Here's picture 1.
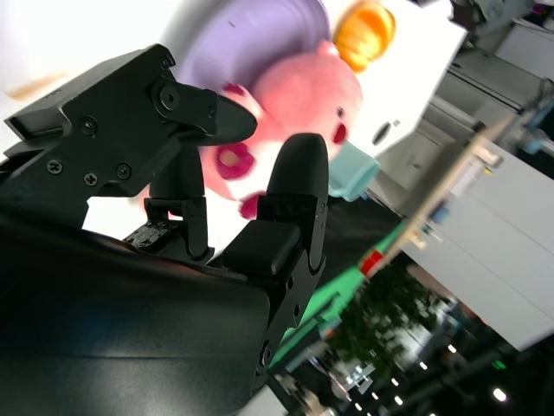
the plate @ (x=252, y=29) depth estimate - 30 centimeters
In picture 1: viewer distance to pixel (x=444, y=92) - 224 centimeters
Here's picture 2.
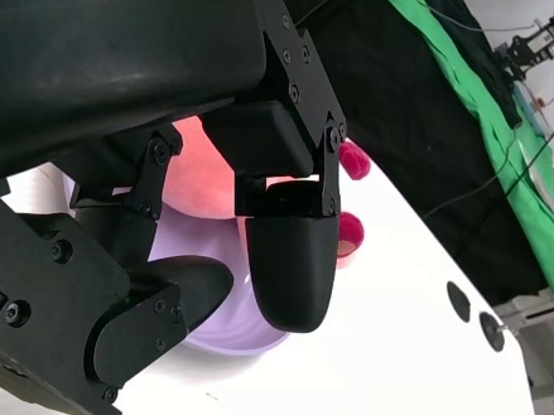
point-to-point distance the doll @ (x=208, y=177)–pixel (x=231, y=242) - 7 centimeters
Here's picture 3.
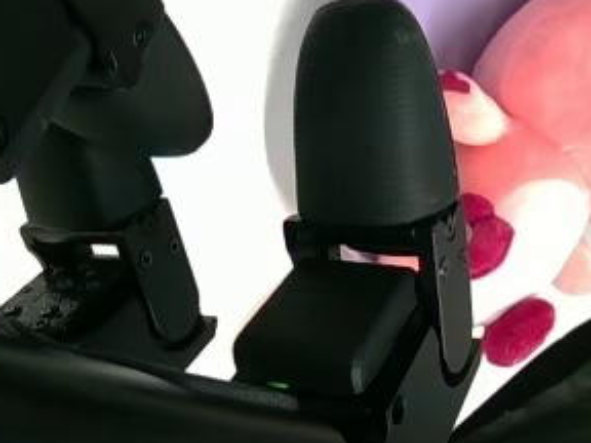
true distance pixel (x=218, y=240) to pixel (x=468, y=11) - 15 centimeters
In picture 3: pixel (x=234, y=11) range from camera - 28 centimeters
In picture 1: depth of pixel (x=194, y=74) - 29 centimeters
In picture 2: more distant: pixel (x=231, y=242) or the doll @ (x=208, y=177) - pixel (x=231, y=242)
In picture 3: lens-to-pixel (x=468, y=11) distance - 35 centimeters
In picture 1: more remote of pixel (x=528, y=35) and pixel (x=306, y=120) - pixel (x=528, y=35)
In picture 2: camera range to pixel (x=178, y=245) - 31 centimeters
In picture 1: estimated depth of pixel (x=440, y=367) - 414 centimeters
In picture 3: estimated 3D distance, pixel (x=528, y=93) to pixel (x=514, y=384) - 75 centimeters
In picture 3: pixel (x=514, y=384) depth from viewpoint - 100 centimeters
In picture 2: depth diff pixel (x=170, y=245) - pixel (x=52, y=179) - 4 centimeters
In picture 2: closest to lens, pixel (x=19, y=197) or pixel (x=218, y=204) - pixel (x=19, y=197)
